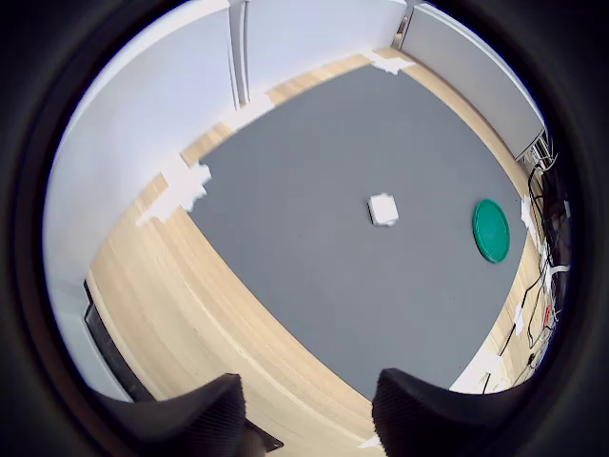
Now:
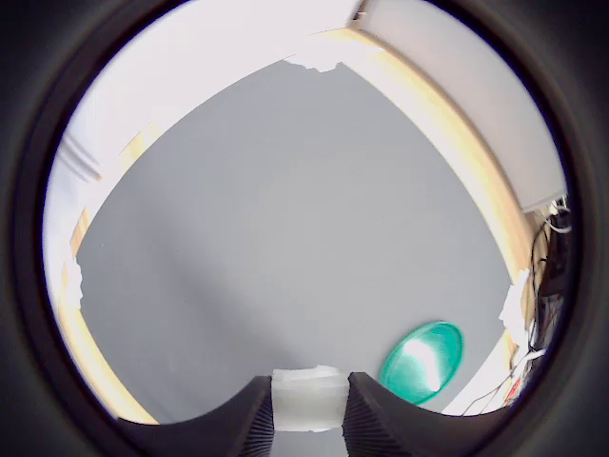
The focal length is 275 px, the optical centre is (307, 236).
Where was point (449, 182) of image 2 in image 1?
[471, 135]
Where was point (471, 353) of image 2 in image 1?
[512, 237]
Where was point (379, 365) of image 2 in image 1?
[469, 225]
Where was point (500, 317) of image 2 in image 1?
[521, 218]
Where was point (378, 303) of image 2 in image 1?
[458, 185]
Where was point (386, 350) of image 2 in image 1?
[470, 216]
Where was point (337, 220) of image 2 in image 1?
[428, 142]
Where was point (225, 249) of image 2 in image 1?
[378, 150]
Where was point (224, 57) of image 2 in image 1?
[336, 53]
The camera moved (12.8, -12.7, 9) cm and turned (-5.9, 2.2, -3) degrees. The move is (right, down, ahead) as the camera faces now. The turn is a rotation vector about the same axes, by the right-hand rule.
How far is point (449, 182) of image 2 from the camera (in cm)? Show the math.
Match in image 1: (471, 135)
Lens distortion: too large to triangulate
Depth ≈ 20.2 cm
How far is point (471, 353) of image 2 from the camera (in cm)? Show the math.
Match in image 1: (512, 237)
Lens distortion: too large to triangulate
Depth ≈ 18.1 cm
